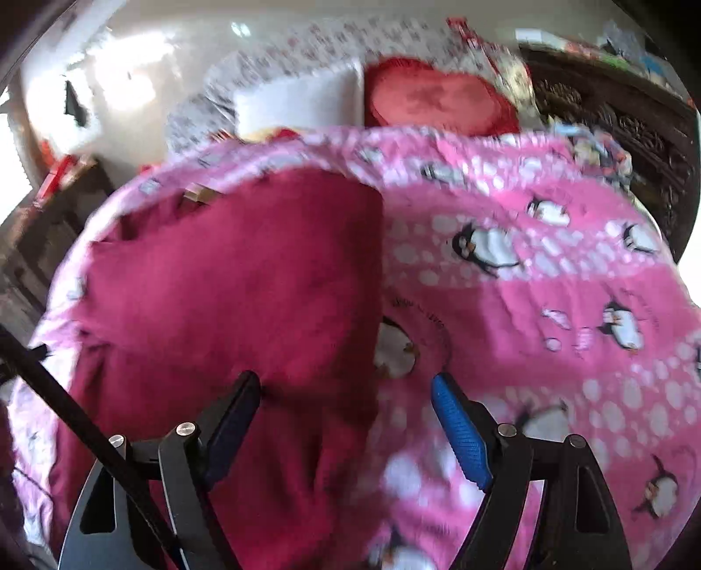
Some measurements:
**Question:** Any blanket in view? Yes or no?
**Answer:** yes

**Question:** Who is nearer to the camera, the surface at [395, 148] or the surface at [516, 370]? Answer in a sentence.
**Answer:** Of the surface at [395, 148] and the surface at [516, 370], nearest the camera position is the surface at [516, 370].

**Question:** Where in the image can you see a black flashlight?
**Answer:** There isn't a black flashlight in this view.

